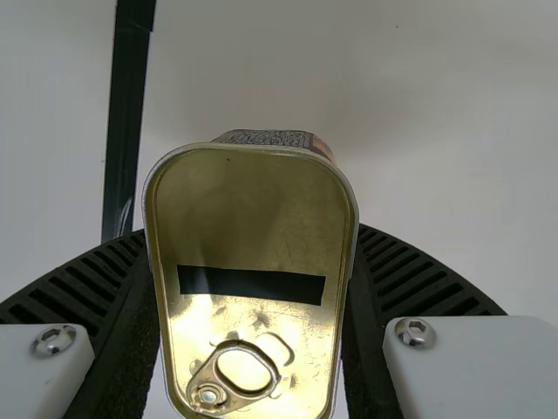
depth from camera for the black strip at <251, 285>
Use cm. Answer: Roughly 9.5 cm.
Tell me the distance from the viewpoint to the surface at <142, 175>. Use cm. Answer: It's about 18.8 cm away.
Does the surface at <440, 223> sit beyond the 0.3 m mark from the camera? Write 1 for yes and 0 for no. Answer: 0
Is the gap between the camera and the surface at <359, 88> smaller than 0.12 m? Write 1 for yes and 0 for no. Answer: 0
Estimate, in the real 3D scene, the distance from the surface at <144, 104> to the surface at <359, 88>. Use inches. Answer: Approximately 4.4 in.
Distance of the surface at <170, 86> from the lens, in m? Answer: About 0.175 m from the camera.
